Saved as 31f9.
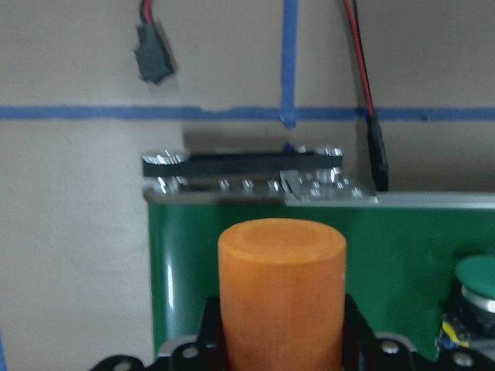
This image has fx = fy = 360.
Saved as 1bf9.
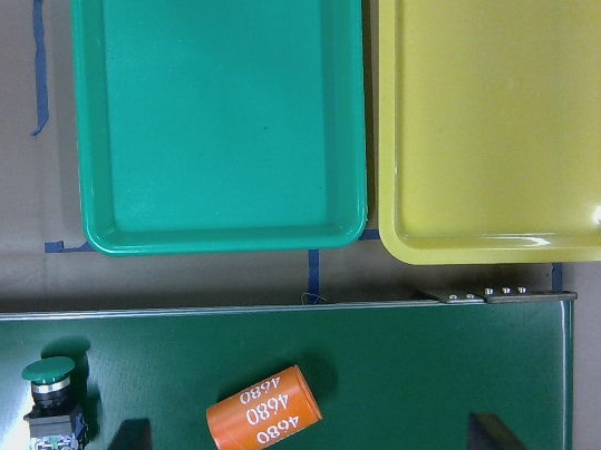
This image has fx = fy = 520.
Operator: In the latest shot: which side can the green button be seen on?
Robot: Left
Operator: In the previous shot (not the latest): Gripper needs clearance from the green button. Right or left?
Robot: Left
